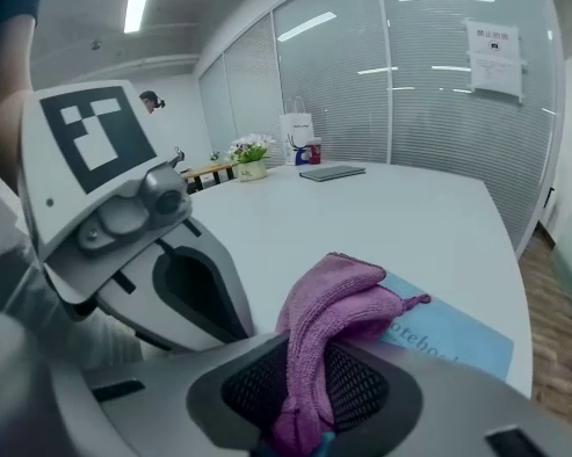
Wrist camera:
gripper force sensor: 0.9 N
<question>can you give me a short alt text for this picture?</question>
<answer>a gripper holds a purple cloth over a white table with a notebook, flowers and a paper bag on it.</answer>
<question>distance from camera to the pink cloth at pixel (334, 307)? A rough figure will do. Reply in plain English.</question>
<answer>The camera is 3 in from the pink cloth at pixel (334, 307).</answer>
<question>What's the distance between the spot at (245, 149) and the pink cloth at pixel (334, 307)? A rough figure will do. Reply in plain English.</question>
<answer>approx 29 in</answer>
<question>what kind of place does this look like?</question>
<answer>it looks like an office or meeting room with frosted or blind-covered glass walls.</answer>
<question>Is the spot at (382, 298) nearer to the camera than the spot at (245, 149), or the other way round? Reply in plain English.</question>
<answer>The spot at (382, 298), it seems.</answer>
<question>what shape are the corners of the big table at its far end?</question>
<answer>the table's far corners look rounded.</answer>
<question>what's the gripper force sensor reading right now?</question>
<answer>0.9 N</answer>
